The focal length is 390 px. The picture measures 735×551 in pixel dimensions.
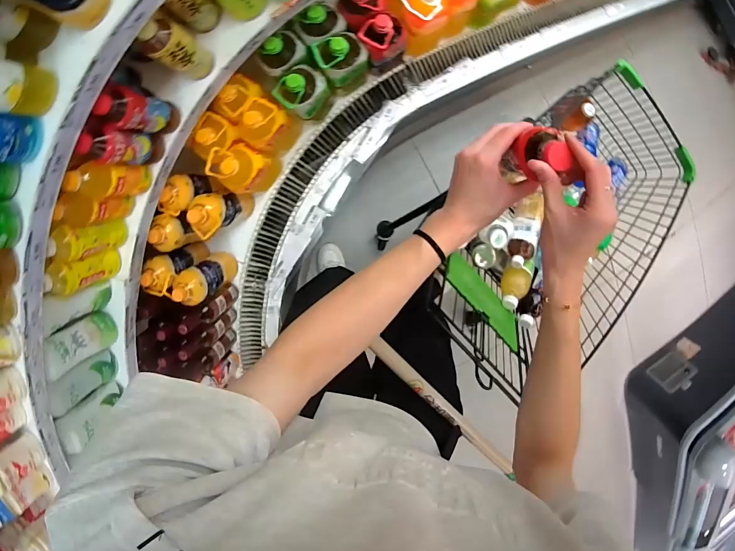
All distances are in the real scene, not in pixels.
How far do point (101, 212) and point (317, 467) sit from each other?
0.58 metres

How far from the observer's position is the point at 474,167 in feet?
1.34

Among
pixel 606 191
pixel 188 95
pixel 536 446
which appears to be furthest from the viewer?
pixel 188 95

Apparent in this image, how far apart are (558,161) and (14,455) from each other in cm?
88.2

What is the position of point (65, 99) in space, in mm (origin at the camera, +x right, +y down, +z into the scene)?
(-359, -210, 323)

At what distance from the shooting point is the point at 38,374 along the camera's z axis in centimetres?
44.6

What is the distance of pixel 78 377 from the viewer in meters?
0.61

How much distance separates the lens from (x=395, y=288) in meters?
0.44

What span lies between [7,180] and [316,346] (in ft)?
1.48

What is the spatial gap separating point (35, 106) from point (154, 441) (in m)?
0.41

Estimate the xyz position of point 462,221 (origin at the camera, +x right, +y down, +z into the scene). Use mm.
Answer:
(110, -61, 434)

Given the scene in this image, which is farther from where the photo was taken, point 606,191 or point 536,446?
point 536,446

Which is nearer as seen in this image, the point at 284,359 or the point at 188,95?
the point at 284,359

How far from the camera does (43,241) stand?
0.40 metres

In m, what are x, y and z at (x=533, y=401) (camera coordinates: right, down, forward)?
(0.201, 0.151, 0.417)

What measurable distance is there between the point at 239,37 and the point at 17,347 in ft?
2.13

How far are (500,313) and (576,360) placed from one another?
1.731 feet

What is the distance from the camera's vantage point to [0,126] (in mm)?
255

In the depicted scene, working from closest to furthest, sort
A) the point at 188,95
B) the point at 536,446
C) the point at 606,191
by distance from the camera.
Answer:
the point at 606,191 < the point at 536,446 < the point at 188,95

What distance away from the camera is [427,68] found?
94.6cm

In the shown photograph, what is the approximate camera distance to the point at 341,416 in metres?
0.52

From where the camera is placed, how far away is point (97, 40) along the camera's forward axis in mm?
308
